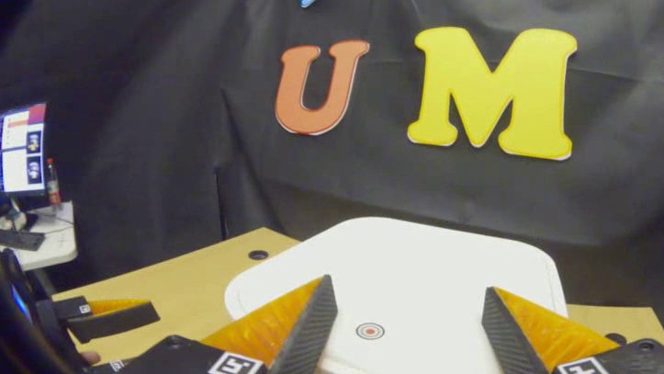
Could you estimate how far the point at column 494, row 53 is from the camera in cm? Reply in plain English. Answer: It's 47.1 centimetres away.
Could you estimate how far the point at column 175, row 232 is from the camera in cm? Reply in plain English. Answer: It's 102.9 centimetres away.
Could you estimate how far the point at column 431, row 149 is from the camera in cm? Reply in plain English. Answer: It's 59.1 centimetres away.
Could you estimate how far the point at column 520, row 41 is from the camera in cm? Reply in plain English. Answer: It's 42.9 centimetres away.
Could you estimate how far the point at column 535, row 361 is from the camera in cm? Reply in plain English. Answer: It's 6.1 centimetres away.
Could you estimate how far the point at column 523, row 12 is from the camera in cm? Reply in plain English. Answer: It's 40.8 centimetres away.
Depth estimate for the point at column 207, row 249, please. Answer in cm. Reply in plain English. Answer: About 79.5 centimetres from the camera.
